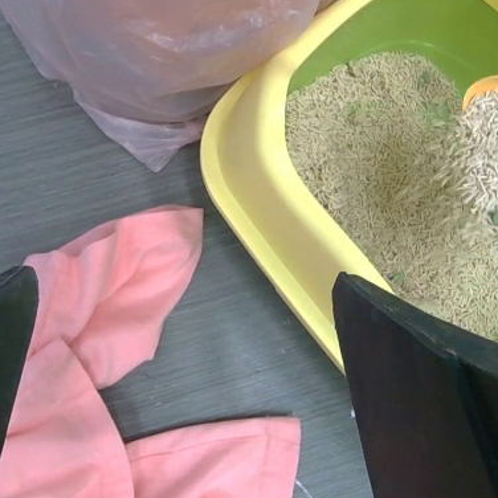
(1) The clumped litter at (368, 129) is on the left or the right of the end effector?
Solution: right
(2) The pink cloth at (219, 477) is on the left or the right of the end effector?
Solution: right
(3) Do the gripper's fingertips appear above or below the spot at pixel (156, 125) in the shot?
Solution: below
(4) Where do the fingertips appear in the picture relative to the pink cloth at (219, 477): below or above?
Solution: above
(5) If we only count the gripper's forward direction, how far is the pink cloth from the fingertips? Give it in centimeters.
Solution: about 1.3 cm
